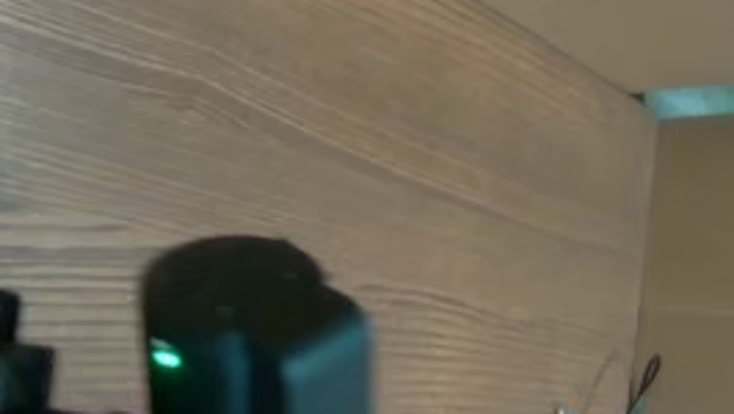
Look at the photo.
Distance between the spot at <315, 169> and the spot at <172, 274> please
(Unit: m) around 0.396 meters
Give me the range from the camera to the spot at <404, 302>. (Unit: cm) around 73.2 centimeters
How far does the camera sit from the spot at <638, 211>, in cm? around 104.5 centimeters
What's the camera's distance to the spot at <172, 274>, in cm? around 26.3 centimeters
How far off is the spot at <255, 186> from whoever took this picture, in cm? around 61.0 centimeters
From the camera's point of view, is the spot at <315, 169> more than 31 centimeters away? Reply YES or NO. YES
